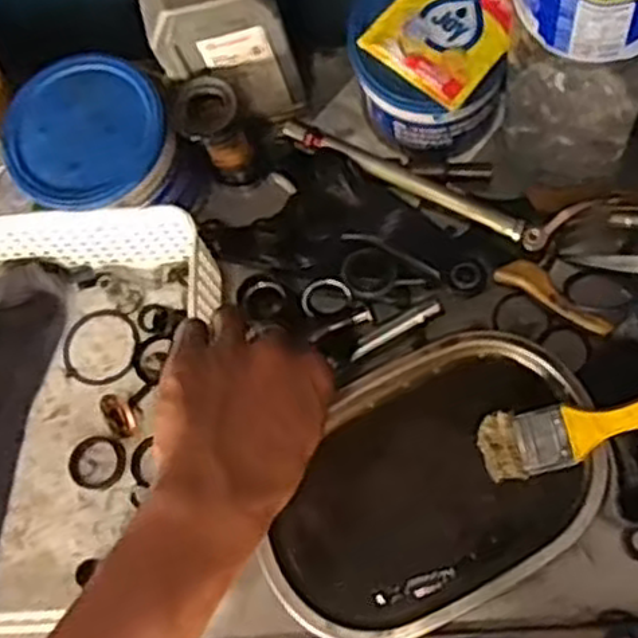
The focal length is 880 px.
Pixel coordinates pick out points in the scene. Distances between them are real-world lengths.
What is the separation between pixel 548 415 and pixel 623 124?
0.720ft

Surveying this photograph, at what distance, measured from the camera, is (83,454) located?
61.6 centimetres

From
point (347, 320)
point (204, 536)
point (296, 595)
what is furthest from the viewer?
point (347, 320)

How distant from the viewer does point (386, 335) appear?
591 mm

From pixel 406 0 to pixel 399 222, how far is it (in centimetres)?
14.5

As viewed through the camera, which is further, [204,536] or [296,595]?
[296,595]

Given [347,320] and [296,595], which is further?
[347,320]

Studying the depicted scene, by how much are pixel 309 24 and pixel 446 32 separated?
0.13 metres

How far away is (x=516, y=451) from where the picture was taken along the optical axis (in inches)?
21.75

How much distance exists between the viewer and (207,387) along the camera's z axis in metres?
0.46

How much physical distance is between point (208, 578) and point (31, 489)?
23.8cm

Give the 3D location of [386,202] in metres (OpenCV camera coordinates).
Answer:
(0.049, -0.082, 0.615)

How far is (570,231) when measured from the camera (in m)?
0.61

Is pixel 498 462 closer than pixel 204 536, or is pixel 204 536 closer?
pixel 204 536

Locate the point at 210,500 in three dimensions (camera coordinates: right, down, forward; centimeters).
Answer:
(-4.8, 8.4, 42.9)

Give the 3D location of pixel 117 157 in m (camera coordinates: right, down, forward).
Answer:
(-0.122, -0.101, 0.572)

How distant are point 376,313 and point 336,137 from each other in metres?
0.13

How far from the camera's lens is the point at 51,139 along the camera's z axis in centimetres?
57.6

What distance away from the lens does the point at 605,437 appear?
534 millimetres

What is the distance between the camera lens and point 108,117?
22.60 inches

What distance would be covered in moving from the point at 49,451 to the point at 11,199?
17.0cm

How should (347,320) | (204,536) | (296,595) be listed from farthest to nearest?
(347,320)
(296,595)
(204,536)

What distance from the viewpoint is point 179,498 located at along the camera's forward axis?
16.73 inches
